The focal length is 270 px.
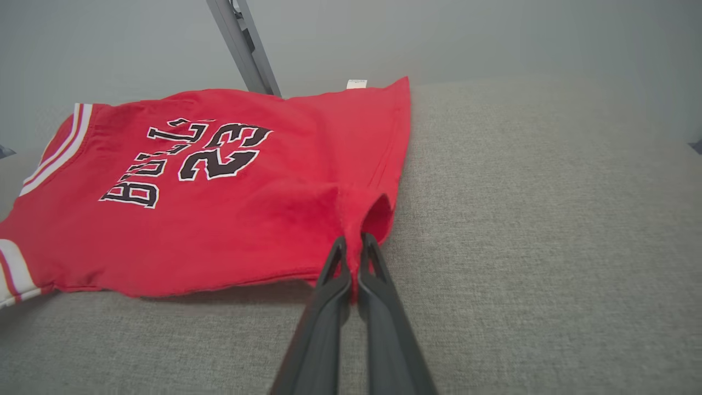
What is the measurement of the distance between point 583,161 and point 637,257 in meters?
0.085

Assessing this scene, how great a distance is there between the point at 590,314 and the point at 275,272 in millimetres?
165

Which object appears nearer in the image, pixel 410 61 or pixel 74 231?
pixel 74 231

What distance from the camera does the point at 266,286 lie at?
0.166m

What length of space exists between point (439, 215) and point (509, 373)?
9.7 centimetres

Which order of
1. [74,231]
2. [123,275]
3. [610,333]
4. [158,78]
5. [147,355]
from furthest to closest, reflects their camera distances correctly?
[158,78] > [74,231] > [123,275] > [147,355] > [610,333]

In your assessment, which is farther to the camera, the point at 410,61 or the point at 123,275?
the point at 410,61

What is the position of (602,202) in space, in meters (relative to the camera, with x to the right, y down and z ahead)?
(0.164, -0.011, 0.171)

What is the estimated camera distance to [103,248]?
0.626 feet

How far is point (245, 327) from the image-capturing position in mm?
153

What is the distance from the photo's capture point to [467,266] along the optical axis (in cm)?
15.5

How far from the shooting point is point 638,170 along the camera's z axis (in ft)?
0.610

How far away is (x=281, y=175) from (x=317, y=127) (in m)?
0.069

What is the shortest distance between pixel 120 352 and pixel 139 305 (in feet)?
0.095

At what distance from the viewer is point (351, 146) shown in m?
0.221

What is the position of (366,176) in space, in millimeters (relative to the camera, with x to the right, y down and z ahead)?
(11, -30, 195)

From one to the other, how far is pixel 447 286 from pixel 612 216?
0.117m

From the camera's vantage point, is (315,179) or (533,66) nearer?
(315,179)

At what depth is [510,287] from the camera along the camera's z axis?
0.472 ft

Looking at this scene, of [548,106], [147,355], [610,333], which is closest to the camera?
[610,333]

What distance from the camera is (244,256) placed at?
167mm

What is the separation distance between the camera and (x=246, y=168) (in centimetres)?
21.5

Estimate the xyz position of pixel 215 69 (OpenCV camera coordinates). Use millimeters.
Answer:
(-293, -325, 579)
